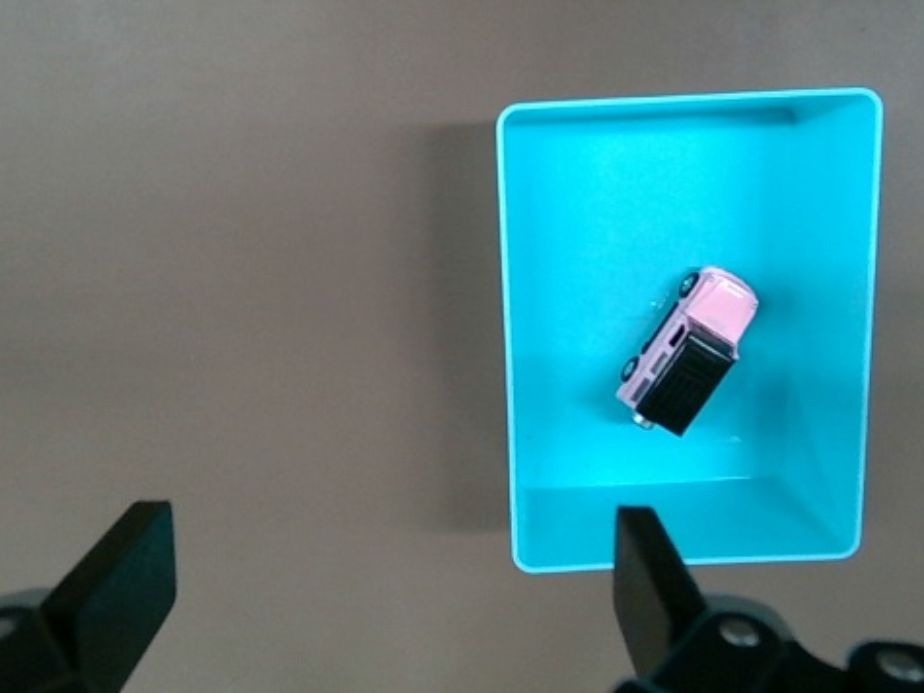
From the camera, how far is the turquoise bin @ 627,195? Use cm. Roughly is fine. 58cm.
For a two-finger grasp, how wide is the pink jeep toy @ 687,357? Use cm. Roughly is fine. 6cm.
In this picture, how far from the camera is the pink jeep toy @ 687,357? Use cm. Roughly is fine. 54cm.
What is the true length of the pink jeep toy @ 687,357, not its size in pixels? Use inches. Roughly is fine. 5in.
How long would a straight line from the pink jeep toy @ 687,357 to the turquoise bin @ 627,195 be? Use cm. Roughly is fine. 13cm.
